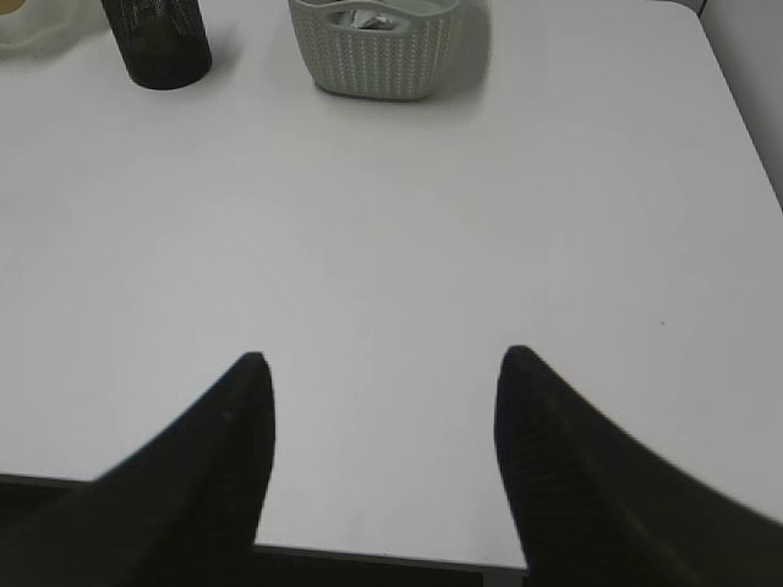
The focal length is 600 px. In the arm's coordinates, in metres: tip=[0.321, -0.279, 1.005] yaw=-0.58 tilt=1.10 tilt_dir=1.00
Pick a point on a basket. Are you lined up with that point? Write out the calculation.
Basket: pixel (400, 64)
Spot straight below the gripper: below the picture
Gap right in the picture ≈ 0.016 m
Gap up in the picture ≈ 0.386 m
Picture right, in the arm's axes = (cos(yaw), sin(yaw)) = (cos(-0.58), sin(-0.58)) = (0.836, -0.548)
Picture up, in the arm's axes = (-sin(yaw), cos(yaw)) = (0.548, 0.836)
Move = gap right * picture right + gap up * picture up = 0.016 * (0.836, -0.548) + 0.386 * (0.548, 0.836) = (0.225, 0.314) m
Goal = tip + move = (0.321, -0.279) + (0.225, 0.314) = (0.546, 0.035) m
Length of the move = sqrt(0.225^2 + 0.314^2) = 0.386 m
Lined up (within 0.02 m)? 0.386 >= 0.02, so no
